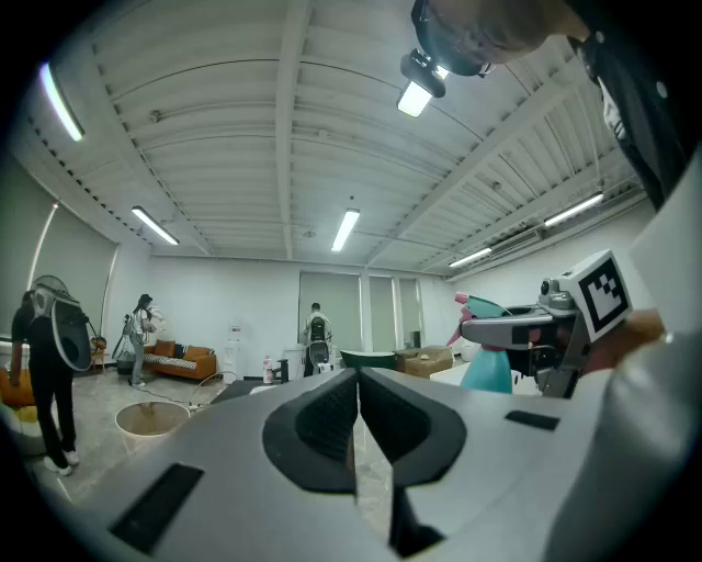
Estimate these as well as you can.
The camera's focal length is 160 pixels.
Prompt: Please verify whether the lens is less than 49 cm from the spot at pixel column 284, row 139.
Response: no

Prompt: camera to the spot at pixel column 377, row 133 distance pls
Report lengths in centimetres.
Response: approx. 124.7 cm

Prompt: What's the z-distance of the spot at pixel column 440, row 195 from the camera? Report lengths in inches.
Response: approx. 72.8 in

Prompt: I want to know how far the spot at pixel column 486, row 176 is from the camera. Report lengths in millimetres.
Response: approx. 1573 mm

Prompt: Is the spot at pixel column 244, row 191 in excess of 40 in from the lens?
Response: yes

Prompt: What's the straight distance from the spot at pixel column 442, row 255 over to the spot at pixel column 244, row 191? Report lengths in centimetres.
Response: approx. 420.8 cm

